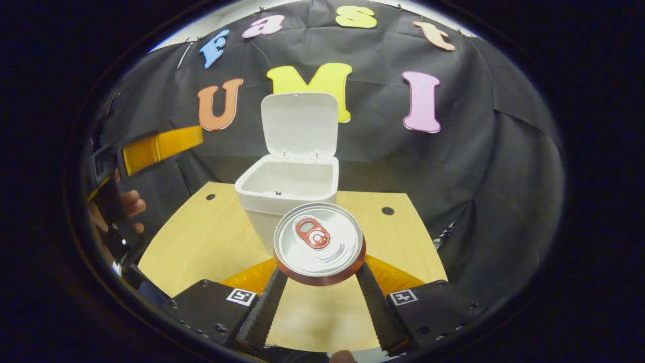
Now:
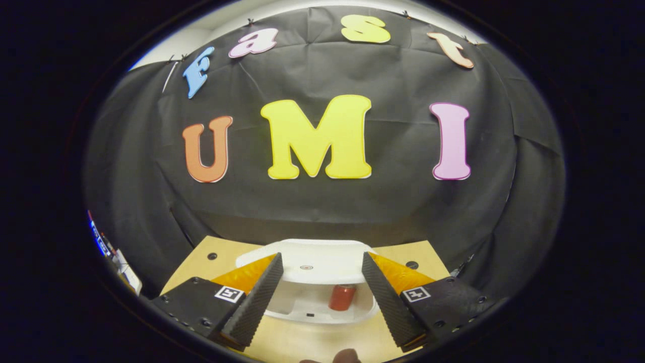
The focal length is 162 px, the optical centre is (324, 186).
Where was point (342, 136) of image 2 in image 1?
[328, 91]
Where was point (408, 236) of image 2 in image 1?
[387, 185]
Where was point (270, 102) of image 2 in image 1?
[274, 67]
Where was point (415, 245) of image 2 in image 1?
[394, 197]
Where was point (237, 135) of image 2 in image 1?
[246, 92]
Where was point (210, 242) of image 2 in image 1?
[209, 187]
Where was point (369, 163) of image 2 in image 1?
[349, 110]
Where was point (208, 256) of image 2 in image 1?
[207, 197]
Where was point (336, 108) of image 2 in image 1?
[324, 71]
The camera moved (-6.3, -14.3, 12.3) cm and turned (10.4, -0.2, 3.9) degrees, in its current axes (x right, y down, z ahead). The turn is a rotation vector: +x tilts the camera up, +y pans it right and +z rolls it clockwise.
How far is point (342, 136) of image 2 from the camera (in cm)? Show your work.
Same point in image 1: (328, 91)
Lens distortion: too large to triangulate
Depth ~ 45.6 cm
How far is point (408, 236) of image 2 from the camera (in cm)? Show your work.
Same point in image 1: (387, 185)
Lens distortion: too large to triangulate
Depth ~ 57.0 cm
